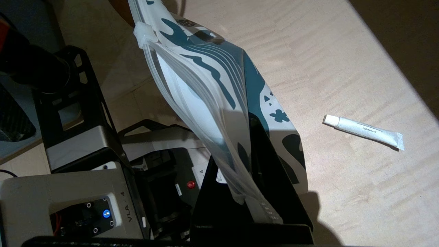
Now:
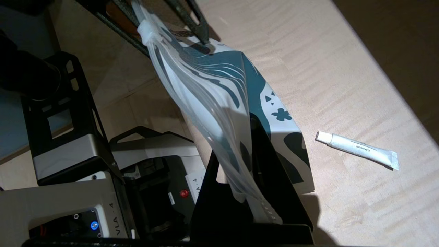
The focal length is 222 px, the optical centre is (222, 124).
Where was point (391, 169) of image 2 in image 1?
[397, 150]
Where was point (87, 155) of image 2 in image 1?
[98, 146]
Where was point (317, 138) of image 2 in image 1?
[325, 121]
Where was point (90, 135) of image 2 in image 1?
[99, 126]
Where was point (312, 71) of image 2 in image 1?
[319, 57]
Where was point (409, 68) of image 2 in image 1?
[415, 52]
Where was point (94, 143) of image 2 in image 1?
[104, 134]
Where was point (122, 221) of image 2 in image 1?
[133, 209]
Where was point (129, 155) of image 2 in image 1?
[136, 148]
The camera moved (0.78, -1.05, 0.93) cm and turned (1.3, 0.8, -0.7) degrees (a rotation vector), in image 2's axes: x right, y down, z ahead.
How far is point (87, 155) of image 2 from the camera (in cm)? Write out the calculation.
In image 1: (98, 146)
Lens distortion: small
Corrected for the turn = (98, 146) rotated by (-1.3, -0.8, 0.7) degrees = (93, 150)
Shift in x = 93 - 87 = 6 px, too small to triangulate
Depth: about 46.2 cm
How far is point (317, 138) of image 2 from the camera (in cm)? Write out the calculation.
In image 1: (325, 121)
Lens distortion: small
Corrected for the turn = (325, 121) rotated by (-1.3, -0.8, 0.7) degrees = (321, 127)
Shift in y = 127 - 138 = -11 px
Pixels from centre = 127 - 124 = 3 px
Depth = (focal length * move down - pixels from centre * move ahead) / shift = (222 * (-1.05) - 3 * 0.93) / (-11) = (-233.1 - 2.79) / (-11) = -235.89 / (-11) = 21.4 cm
